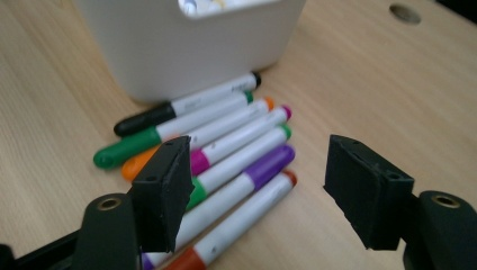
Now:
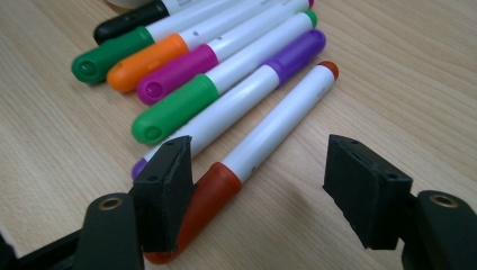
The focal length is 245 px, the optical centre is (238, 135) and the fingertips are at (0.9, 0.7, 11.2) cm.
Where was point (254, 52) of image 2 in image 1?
[238, 160]
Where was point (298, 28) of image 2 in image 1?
[274, 142]
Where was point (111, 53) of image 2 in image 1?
[127, 148]
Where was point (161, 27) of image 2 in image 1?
[168, 128]
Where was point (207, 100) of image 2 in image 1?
[196, 200]
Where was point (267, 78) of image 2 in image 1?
[243, 186]
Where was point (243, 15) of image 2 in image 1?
[234, 123]
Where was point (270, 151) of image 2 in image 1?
[234, 240]
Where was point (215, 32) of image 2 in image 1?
[210, 137]
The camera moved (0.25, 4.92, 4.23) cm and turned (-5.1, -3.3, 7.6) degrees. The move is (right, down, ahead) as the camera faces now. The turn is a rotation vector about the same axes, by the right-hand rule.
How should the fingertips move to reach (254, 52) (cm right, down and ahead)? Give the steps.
Same point in image 1: (238, 160)
Lens distortion: small
Without the rotation = (238, 160) rotated by (5.1, 3.3, -7.6) degrees = (254, 137)
Disparity in y = 137 - 52 = 85 px
Pixels from centre = 137 - 135 = 2 px
Depth = (focal length · move down - pixels from centre · move ahead) / disparity = (245 · 4.92 - 2 · 4.23) / 85 = (1205.4 - 8.46) / 85 = 1196.94 / 85 = 14.1 cm
Right of the camera = (x - centre x) · depth / focal length = (254 - 238) · 14.1 / 245 = 0.9 cm
Down from the camera = (y - centre y) · depth / focal length = (52 - 135) · 14.1 / 245 = -4.8 cm
Offset = (right, down, depth) - fingertips = (0.9, -4.8, 14.1) - (0.9, 0.7, 11.2) = (0.0, -5.5, 2.9) cm
Is that point where the fingertips would close? no
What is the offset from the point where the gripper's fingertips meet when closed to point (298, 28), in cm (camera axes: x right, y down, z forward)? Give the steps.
Same point in image 1: (274, 142)
Lens distortion: small
Without the rotation = (274, 142) rotated by (5.1, 3.3, -7.6) degrees = (288, 114)
Disparity in y = 114 - 28 = 86 px
Pixels from centre = 114 - 135 = -21 px
Depth = (focal length · move down - pixels from centre · move ahead) / disparity = (245 · 4.92 - (-21) · 4.23) / 86 = (1205.4 - (-88.83)) / 86 = 1294.23 / 86 = 15.0 cm
Right of the camera = (x - centre x) · depth / focal length = (298 - 238) · 15.0 / 245 = 3.7 cm
Down from the camera = (y - centre y) · depth / focal length = (28 - 135) · 15.0 / 245 = -6.6 cm
Offset = (right, down, depth) - fingertips = (3.7, -6.6, 15.0) - (0.9, 0.7, 11.2) = (2.8, -7.3, 3.8) cm
Is that point where the fingertips would close? no
